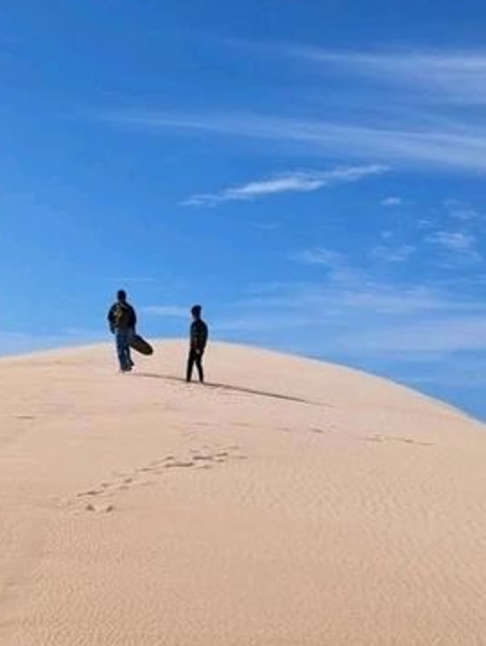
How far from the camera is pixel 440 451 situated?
1385 cm

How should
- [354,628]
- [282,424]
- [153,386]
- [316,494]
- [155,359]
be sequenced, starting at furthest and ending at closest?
[155,359], [153,386], [282,424], [316,494], [354,628]

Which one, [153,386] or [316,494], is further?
[153,386]

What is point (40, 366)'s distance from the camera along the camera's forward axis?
73.3 feet

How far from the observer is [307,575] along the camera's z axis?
656 cm

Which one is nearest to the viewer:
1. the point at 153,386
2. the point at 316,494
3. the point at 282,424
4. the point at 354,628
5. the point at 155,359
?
the point at 354,628

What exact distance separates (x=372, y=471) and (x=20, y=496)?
171 inches

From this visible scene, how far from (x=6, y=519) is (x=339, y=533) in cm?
251

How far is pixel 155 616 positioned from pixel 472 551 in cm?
338

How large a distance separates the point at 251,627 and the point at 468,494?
5.67 meters

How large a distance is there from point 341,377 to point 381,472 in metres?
15.2

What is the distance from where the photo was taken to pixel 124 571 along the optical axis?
619 cm

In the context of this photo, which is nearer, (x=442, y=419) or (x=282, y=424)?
(x=282, y=424)

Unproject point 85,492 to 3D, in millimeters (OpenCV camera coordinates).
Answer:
(-1285, 1382, 8677)

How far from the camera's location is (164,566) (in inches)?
252

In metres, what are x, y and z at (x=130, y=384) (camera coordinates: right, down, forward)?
(-1.92, 1.05, 18.37)

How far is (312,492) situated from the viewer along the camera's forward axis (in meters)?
9.68

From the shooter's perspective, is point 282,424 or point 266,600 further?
point 282,424

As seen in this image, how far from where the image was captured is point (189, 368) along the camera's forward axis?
63.3ft

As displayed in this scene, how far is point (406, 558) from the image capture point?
748 cm

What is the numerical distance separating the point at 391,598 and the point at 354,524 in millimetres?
2307

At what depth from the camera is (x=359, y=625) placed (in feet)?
18.4

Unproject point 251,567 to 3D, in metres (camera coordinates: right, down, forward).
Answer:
(0.06, 1.51, 6.58)
